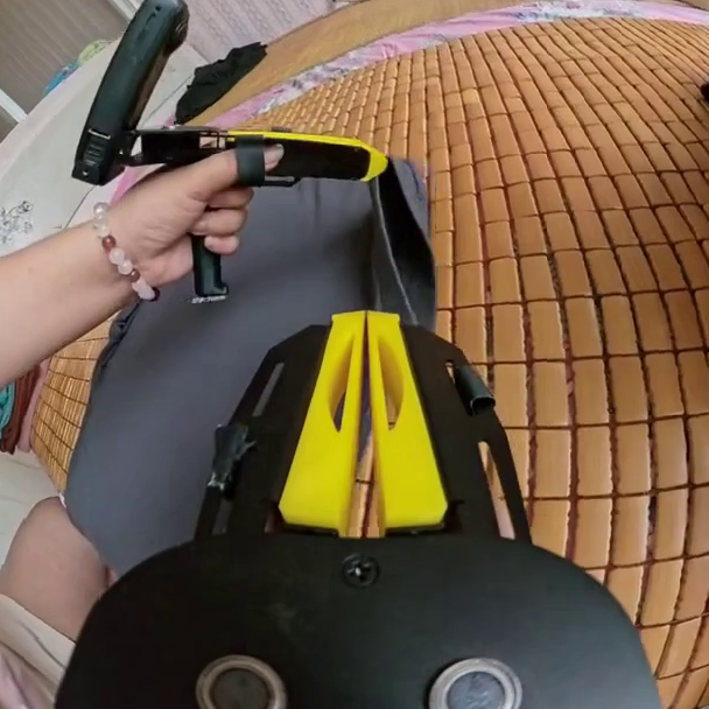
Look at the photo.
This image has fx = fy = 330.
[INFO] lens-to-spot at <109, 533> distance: 313 mm
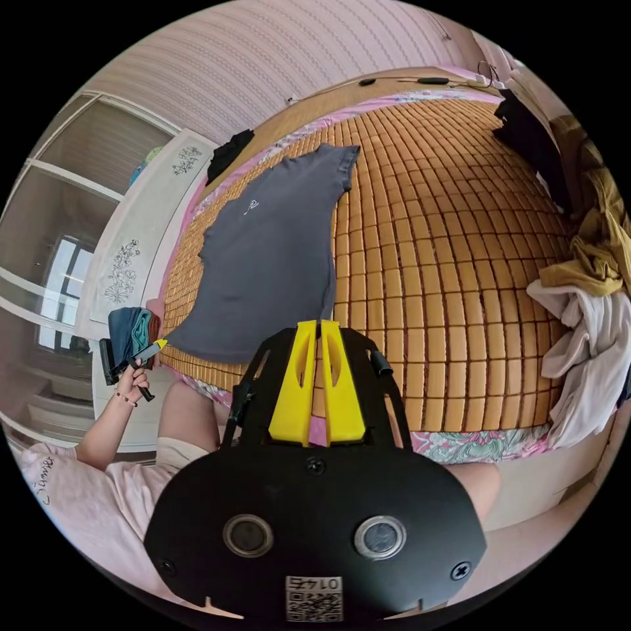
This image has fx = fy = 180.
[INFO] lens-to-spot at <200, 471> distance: 39 mm
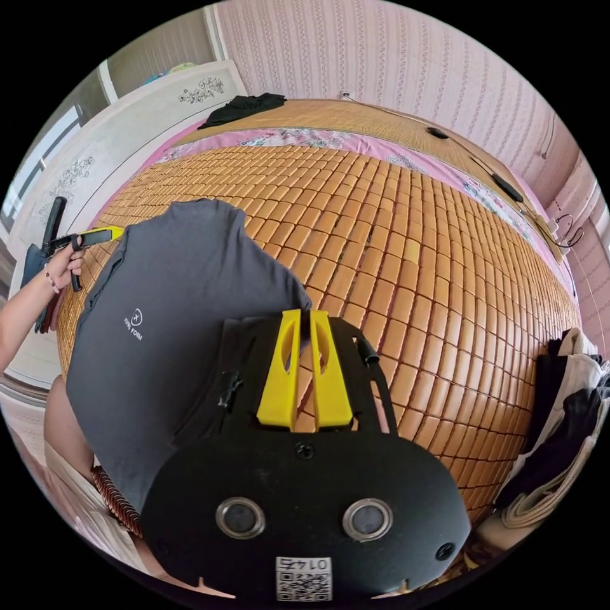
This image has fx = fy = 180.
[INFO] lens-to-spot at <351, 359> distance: 80 mm
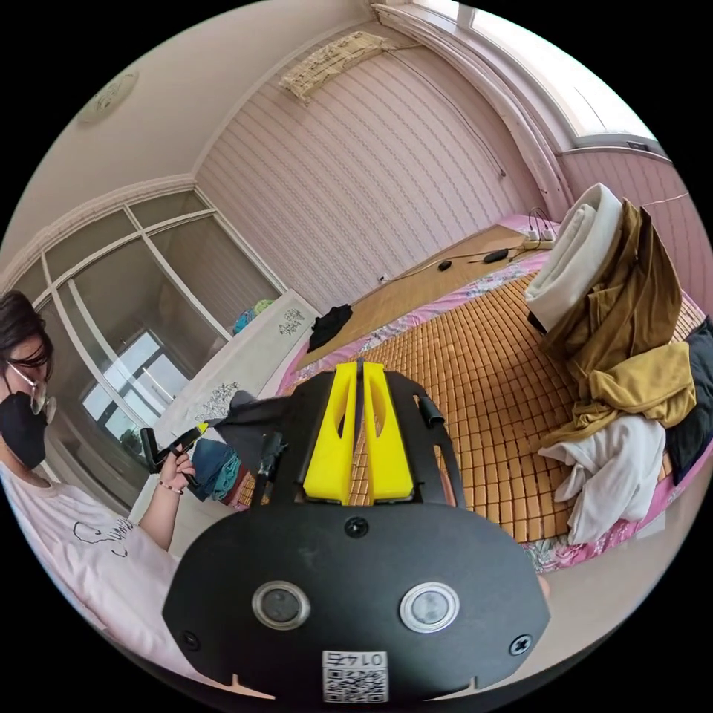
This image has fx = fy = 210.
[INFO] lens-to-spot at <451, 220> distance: 1497 mm
